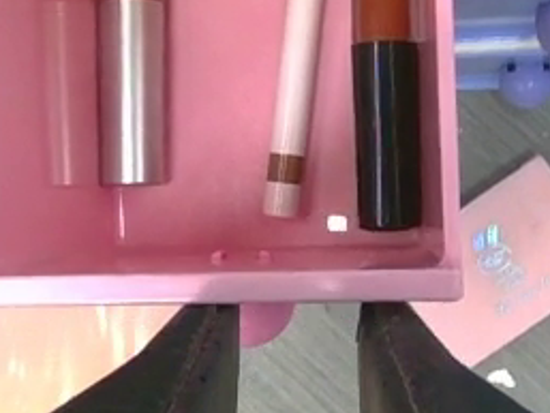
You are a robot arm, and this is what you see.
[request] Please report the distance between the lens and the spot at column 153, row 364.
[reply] Maybe 0.106 m.
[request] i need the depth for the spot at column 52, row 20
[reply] Close to 0.161 m.
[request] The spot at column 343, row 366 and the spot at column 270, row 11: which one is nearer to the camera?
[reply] Closer: the spot at column 270, row 11
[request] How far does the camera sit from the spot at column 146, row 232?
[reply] I'd estimate 0.182 m.
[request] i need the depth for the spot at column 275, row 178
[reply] Looks like 0.175 m.
